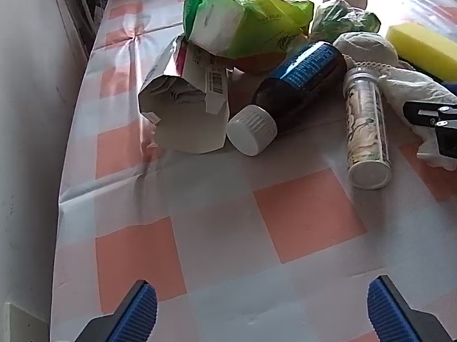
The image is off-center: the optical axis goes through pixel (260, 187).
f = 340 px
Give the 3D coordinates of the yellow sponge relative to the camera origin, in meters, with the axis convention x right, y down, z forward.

(0.146, -0.131, 0.263)

